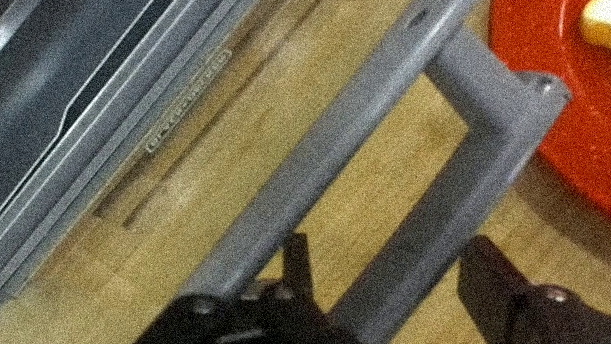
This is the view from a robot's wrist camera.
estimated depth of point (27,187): 0.27 m.
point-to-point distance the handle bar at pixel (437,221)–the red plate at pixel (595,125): 0.14 m.
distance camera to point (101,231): 0.36 m.
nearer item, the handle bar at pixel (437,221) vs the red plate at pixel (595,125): The handle bar.
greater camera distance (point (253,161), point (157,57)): Point (253,161).
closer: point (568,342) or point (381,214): Point (568,342).
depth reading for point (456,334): 0.26 m.
